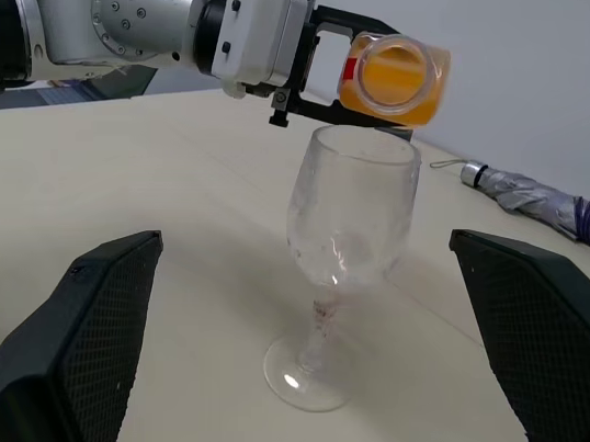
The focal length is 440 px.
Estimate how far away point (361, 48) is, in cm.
23.0
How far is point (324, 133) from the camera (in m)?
0.246
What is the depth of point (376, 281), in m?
0.249
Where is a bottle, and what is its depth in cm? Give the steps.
Location: (394, 77)
Edge pixels: (346, 62), (442, 93)
Size in pixels = √((442 − 346)² + (93 − 62)²) = 101 px
Physical size ≈ 5.2 cm
Distance from the camera = focal length × physical size / size in pixels = 440 × 5.2 / 101 = 22.7 cm
